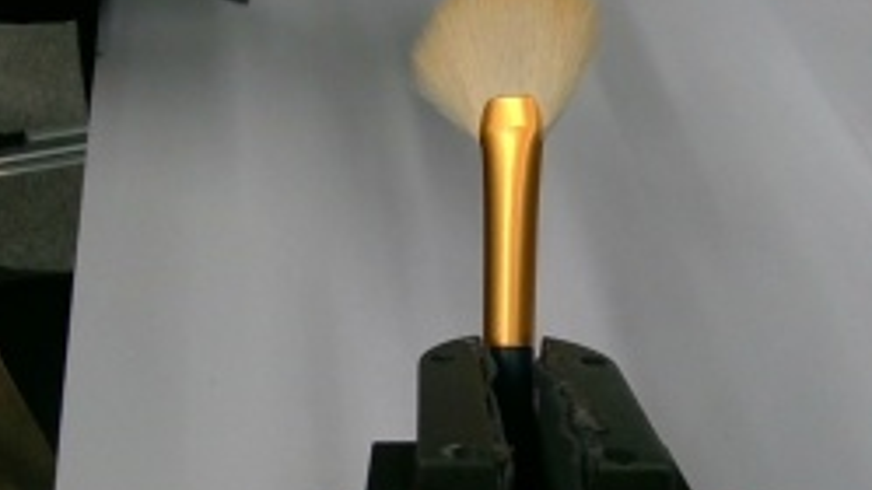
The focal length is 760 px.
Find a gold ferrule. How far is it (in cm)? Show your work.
Pixel: (509, 222)
Edges: (511, 96), (511, 348)
Apparent size = 348 - 96 = 252 px
Real size ~ 2.9 cm
Distance = focal length * real size / apparent size = 760 * 2.9 / 252 = 8.7 cm
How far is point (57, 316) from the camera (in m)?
0.380
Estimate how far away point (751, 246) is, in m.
0.233
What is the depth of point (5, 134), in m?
1.163
